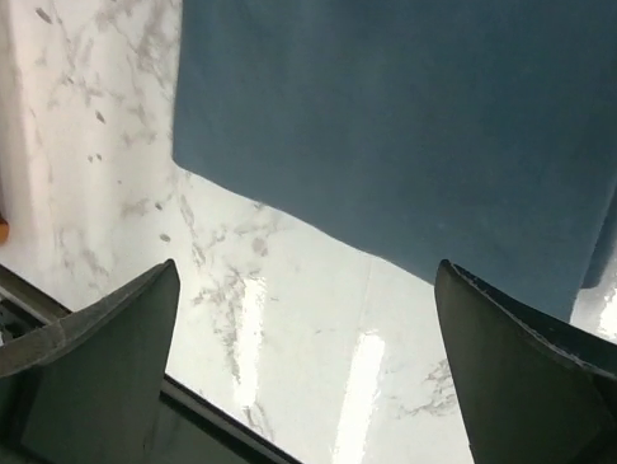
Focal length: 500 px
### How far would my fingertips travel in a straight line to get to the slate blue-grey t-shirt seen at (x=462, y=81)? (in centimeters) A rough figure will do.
My estimate: 12cm.

